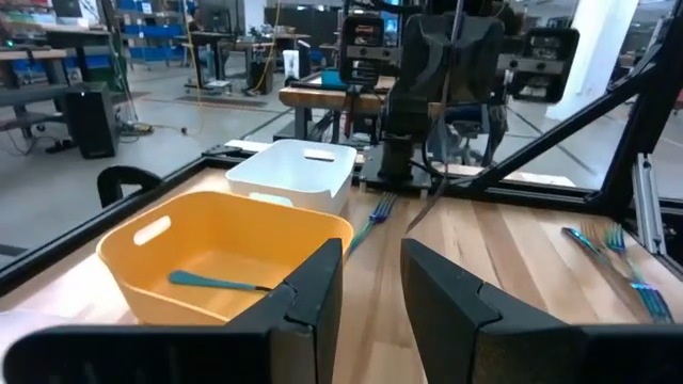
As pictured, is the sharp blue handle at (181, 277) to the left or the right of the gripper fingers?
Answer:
left
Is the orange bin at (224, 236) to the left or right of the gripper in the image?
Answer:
left
